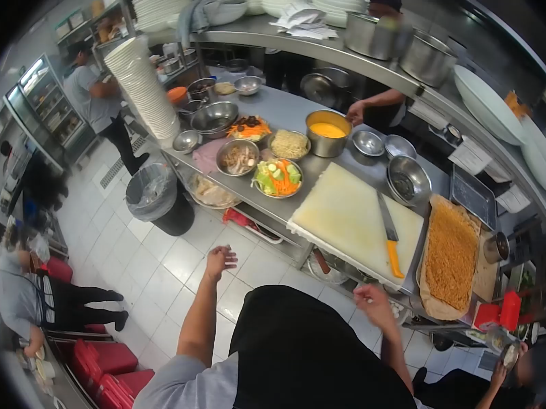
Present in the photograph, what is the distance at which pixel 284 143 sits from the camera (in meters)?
0.771

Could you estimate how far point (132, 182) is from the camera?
1191 mm

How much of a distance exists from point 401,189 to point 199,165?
2.771 ft

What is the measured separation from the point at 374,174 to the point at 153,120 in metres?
0.969

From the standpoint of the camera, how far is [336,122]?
32.32 inches

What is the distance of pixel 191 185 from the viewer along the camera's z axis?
1009mm

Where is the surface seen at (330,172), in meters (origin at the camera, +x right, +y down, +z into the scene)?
(0.214, -0.123, 0.756)

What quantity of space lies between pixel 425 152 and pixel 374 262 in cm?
144.3

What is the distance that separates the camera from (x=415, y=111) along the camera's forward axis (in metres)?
0.311

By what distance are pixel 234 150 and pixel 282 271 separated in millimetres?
992

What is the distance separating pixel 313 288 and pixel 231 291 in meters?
0.587

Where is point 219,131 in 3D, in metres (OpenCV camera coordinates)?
(-0.243, -0.331, 0.880)

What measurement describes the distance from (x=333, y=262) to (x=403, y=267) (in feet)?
1.390

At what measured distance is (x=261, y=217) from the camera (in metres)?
1.073

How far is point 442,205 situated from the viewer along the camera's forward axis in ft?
2.309

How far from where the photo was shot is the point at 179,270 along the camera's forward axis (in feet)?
4.691

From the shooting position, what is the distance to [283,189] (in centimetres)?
71.4

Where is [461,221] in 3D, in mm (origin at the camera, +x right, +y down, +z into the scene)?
(863, 65, 664)
